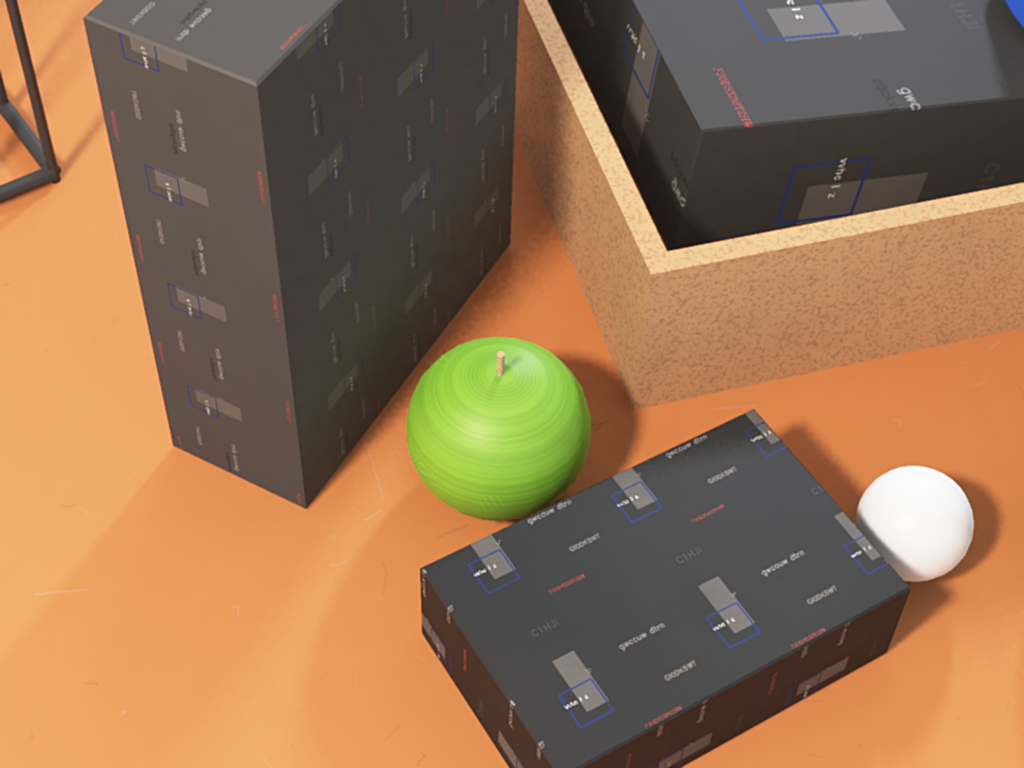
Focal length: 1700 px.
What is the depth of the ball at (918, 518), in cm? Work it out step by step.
Actual size ≈ 3.9 cm
Endpoints: (881, 476), (957, 563)
Size in pixels = sqrt((957 - 881)^2 + (563 - 476)^2) = 116 px
Depth = focal length * actual size / size in pixels = 1700 * 3.9 / 116 = 57.2 cm
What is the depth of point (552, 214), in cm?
70.7
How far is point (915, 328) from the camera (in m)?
0.66
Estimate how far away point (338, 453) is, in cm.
61.7
